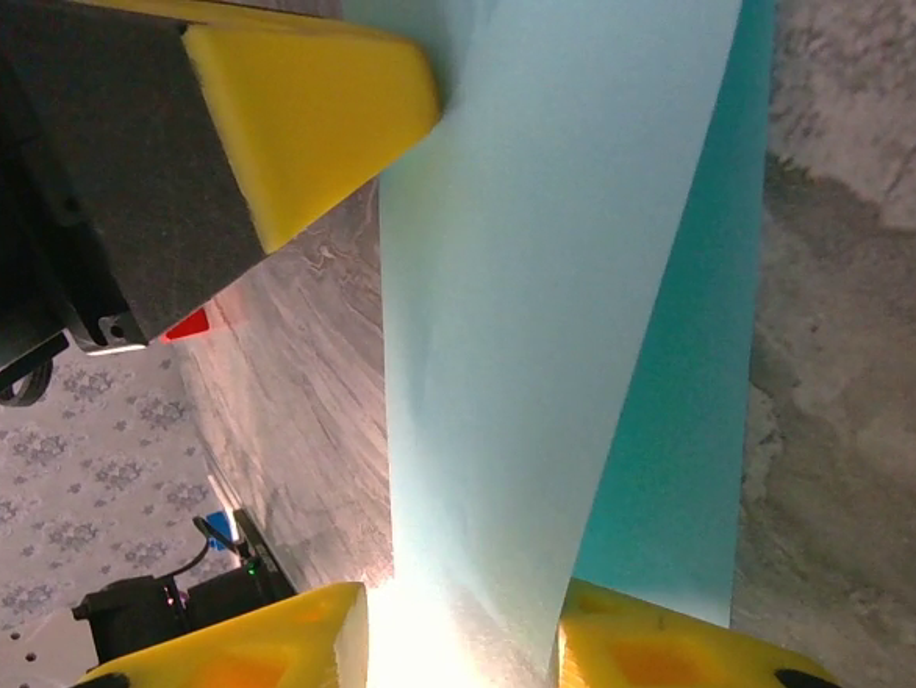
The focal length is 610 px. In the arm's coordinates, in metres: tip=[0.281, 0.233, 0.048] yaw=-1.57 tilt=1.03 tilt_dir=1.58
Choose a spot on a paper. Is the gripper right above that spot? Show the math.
Paper: at (552, 313)
Spot straight below the gripper: (616, 528)
Error right in the picture ≈ -0.019 m
Error up in the picture ≈ 0.035 m
Picture right, in the arm's axes = (cos(yaw), sin(yaw)) = (cos(-1.57), sin(-1.57)) = (0.001, -1.000)
Picture up, in the arm's axes = (-sin(yaw), cos(yaw)) = (1.000, 0.001)
Move = error right × picture right + error up × picture up = -0.019 × (0.001, -1.000) + 0.035 × (1.000, 0.001) = (0.035, 0.019) m
Target = tip + move = (0.281, 0.233) + (0.035, 0.019) = (0.316, 0.252) m
Length of the move = √(0.035² + 0.019²) = 0.040 m
Lined up (within 0.02 m)? 0.040 ≥ 0.02, so no
